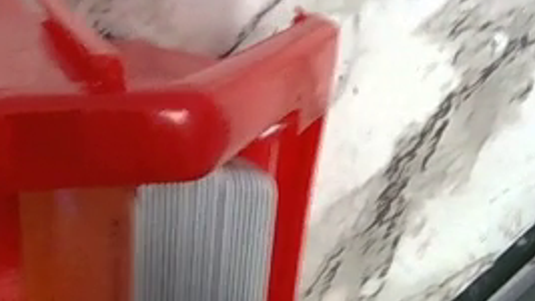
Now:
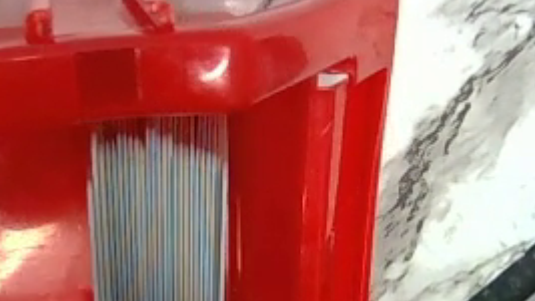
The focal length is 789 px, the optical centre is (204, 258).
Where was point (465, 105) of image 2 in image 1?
[443, 121]
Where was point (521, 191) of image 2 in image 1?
[491, 204]
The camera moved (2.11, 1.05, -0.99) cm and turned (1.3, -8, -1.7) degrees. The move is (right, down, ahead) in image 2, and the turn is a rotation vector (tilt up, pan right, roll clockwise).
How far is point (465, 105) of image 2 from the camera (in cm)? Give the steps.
In image 1: (443, 121)
Lens distortion: small
With the camera's turn undone = (443, 121) rotated by (-1.3, 8, 1.7) degrees = (572, 142)
Disparity in x = 572 - 465 = 107 px
Pixels from centre = 572 - 204 = 368 px
Depth = (focal length * move right - pixels from centre * move ahead) / disparity = (789 * 2.11 - 368 * (-0.99)) / 107 = (1664.79 - (-364.32)) / 107 = 2029.11 / 107 = 19.0 cm
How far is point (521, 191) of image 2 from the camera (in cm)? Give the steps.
In image 1: (491, 204)
Lens distortion: small
With the camera's turn undone = (491, 204) rotated by (-1.3, 8, 1.7) degrees = (624, 230)
Disparity in x = 624 - 521 = 103 px
Pixels from centre = 624 - 204 = 420 px
Depth = (focal length * move right - pixels from centre * move ahead) / disparity = (789 * 2.11 - 420 * (-0.99)) / 103 = (1664.79 - (-415.8)) / 103 = 2080.59 / 103 = 20.2 cm
